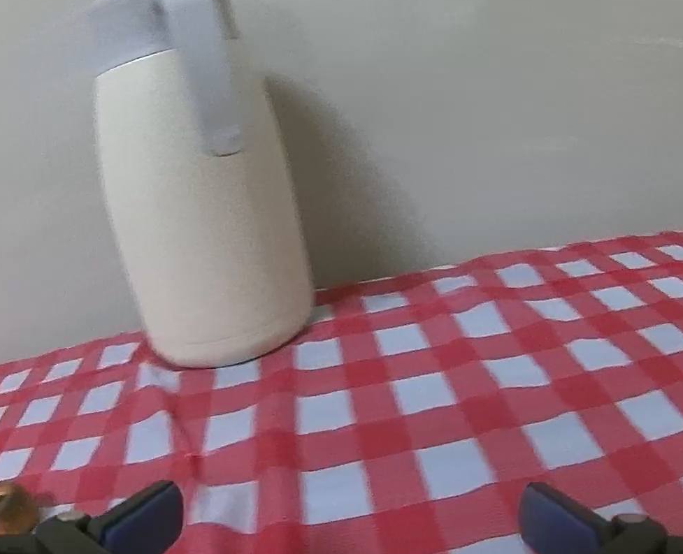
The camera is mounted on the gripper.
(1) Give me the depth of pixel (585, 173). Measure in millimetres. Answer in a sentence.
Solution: Pixel (585, 173) has a depth from the camera of 459 mm.
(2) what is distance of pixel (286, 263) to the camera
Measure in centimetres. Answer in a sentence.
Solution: Looking through the camera, pixel (286, 263) is about 34.7 cm away.
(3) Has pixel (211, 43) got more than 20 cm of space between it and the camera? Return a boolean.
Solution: True
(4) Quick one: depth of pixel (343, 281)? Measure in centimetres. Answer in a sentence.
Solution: The camera is separated from pixel (343, 281) by 47.4 cm.
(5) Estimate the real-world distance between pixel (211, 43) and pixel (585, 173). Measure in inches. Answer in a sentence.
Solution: The vector from pixel (211, 43) to pixel (585, 173) has a length of 14.5 in.
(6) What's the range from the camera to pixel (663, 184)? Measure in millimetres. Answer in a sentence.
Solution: The distance between the lens and pixel (663, 184) is 468 mm.
